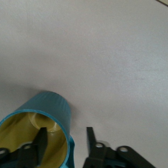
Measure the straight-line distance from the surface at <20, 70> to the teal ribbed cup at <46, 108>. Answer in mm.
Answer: 97 mm
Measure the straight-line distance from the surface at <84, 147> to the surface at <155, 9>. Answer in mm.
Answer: 258 mm
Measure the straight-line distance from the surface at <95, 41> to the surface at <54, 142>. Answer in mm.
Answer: 168 mm
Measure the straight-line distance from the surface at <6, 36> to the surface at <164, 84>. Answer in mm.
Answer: 270 mm
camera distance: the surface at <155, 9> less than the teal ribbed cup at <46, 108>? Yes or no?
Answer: No
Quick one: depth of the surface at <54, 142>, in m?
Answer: 0.206 m
